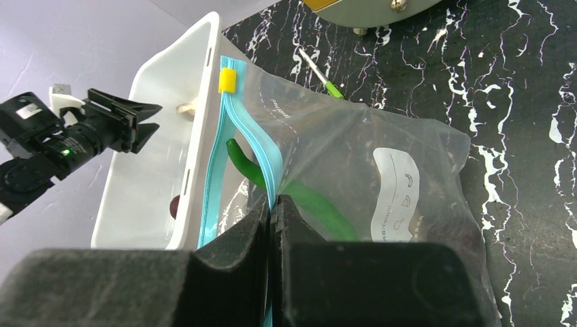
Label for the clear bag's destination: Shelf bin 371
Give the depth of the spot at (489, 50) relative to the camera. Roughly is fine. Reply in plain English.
Depth: 341 mm.
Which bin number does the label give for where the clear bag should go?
Bin 371
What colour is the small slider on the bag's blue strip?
The small slider is yellow.
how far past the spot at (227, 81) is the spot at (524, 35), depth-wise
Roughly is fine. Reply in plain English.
149 mm farther.
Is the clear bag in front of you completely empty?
No, there is a long green item inside it.
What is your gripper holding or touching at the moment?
The light blue edge of a clear plastic bag
